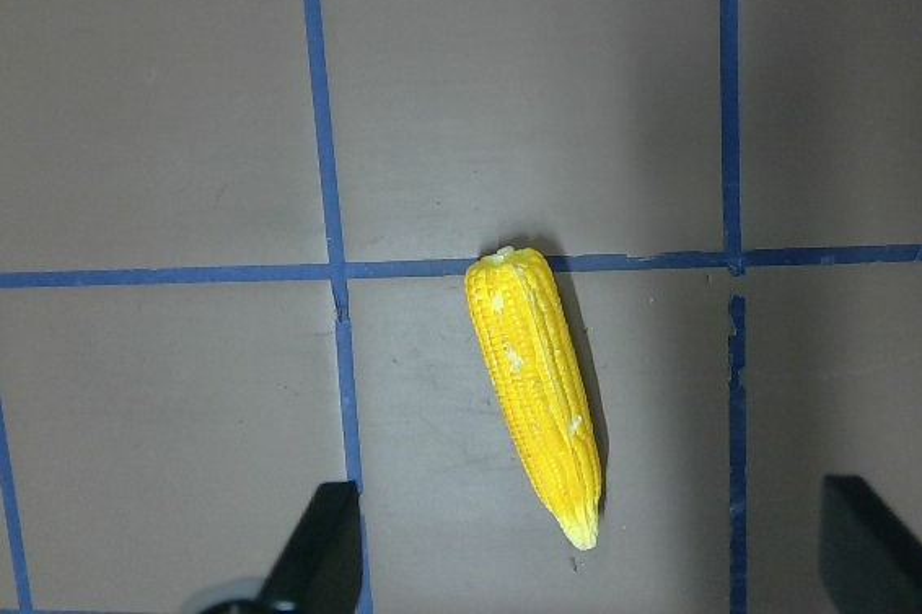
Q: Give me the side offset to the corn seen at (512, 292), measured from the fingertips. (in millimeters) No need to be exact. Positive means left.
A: +21
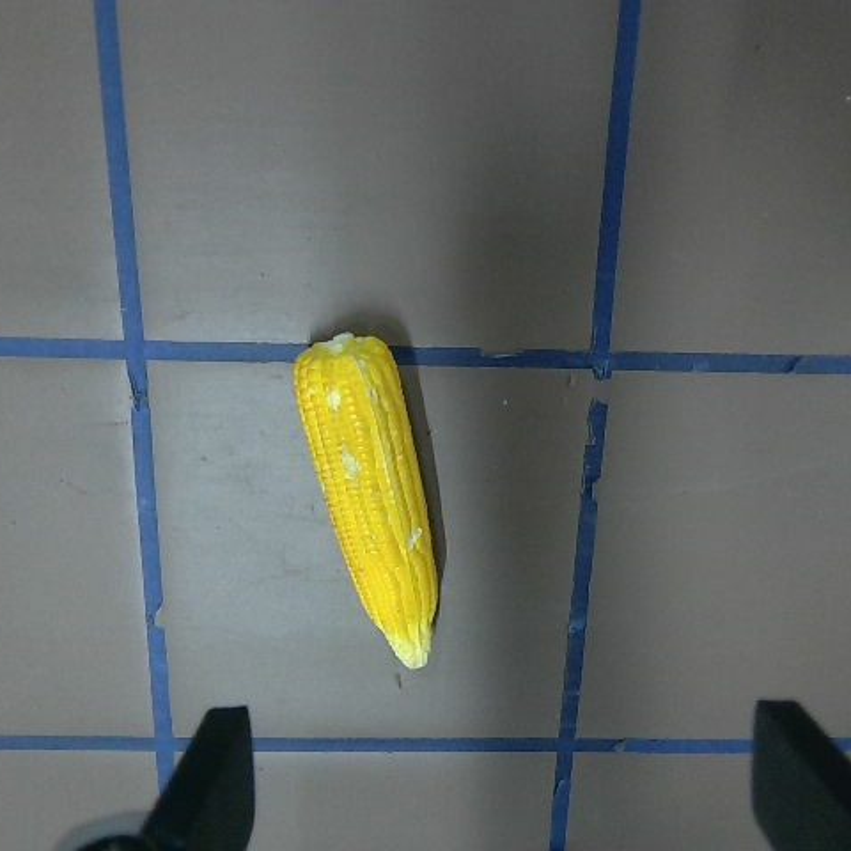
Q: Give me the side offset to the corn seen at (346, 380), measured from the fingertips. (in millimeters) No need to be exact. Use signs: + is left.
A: +53
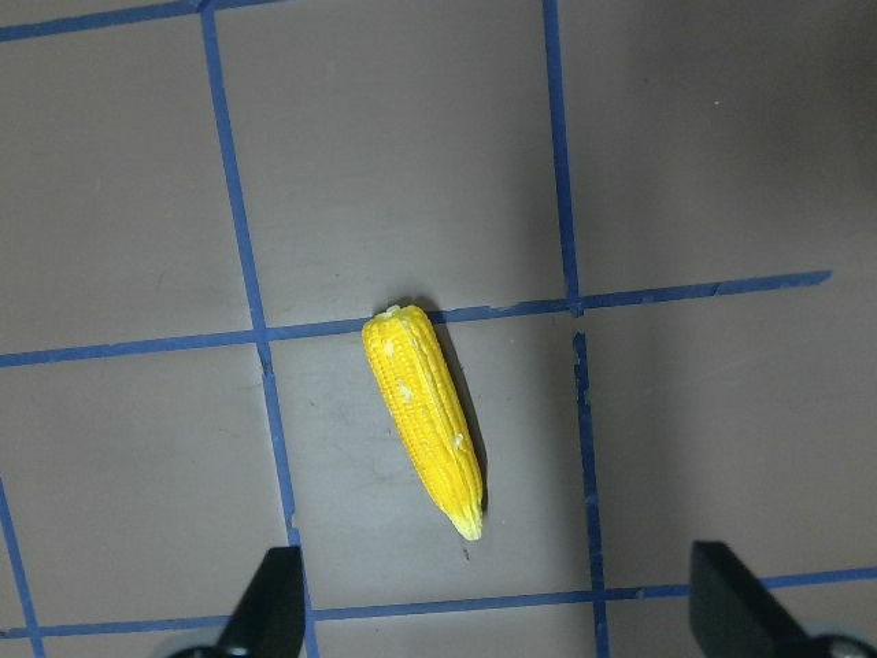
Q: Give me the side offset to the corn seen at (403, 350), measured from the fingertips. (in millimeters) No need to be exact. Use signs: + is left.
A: +41
